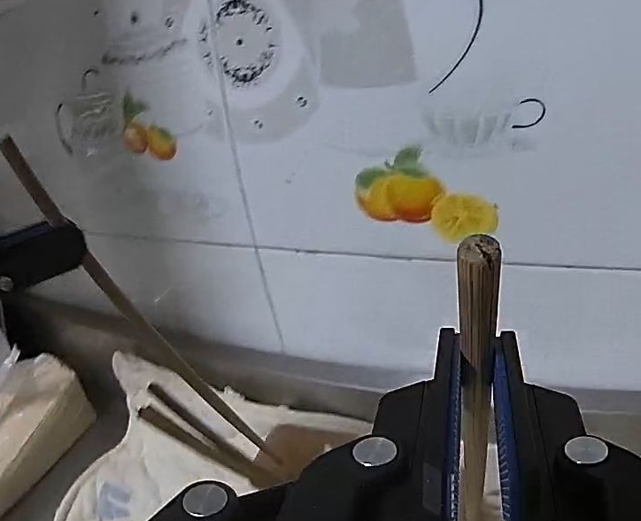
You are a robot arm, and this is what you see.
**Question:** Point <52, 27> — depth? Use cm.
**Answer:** The estimated depth of point <52, 27> from the camera is 44.9 cm.

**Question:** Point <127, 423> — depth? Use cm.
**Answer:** The estimated depth of point <127, 423> from the camera is 63.3 cm.

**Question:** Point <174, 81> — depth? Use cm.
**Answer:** The estimated depth of point <174, 81> from the camera is 40.9 cm.

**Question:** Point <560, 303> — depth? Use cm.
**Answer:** The estimated depth of point <560, 303> from the camera is 35.3 cm.

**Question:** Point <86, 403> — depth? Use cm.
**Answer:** The estimated depth of point <86, 403> from the camera is 63.2 cm.

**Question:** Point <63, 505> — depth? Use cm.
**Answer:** The estimated depth of point <63, 505> from the camera is 47.9 cm.

